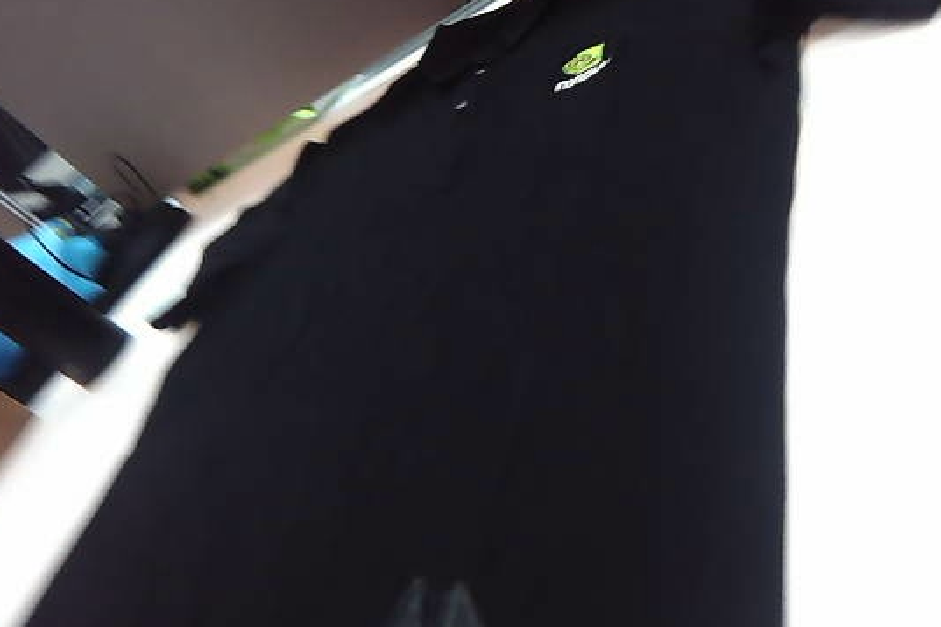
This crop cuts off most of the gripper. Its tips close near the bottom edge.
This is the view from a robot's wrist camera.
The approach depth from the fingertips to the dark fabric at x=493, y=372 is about 8 inches.
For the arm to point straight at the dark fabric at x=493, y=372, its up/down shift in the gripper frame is 5 inches down.
